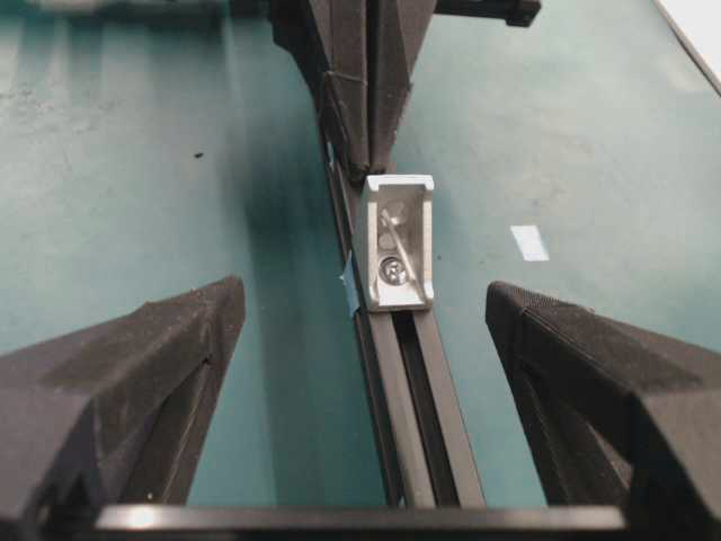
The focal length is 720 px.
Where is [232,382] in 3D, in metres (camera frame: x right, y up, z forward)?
(-0.036, -0.037, 0.223)

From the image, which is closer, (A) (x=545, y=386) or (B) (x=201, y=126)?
(A) (x=545, y=386)

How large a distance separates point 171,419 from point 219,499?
0.280ft

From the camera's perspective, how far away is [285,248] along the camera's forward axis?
0.260 m

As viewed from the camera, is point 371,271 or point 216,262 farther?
point 216,262

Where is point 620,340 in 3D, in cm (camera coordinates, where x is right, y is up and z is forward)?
(4.3, -1.2, 11.3)

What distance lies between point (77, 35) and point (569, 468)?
29.0 centimetres

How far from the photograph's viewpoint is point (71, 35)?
12.67 inches

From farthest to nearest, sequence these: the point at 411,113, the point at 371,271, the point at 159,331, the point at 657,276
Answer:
the point at 411,113 > the point at 657,276 > the point at 371,271 > the point at 159,331

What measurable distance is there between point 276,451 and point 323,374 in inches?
1.18

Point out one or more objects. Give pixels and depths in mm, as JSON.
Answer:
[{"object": "bracket", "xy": [397, 241], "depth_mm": 210}]

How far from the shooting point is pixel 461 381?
0.770 feet

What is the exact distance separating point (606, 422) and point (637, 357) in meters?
0.012

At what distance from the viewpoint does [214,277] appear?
0.248 m

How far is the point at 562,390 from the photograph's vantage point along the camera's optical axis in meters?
0.117

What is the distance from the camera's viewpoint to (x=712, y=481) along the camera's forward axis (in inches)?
3.46

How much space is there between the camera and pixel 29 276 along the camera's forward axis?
238 mm

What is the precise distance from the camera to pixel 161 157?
28.1 centimetres
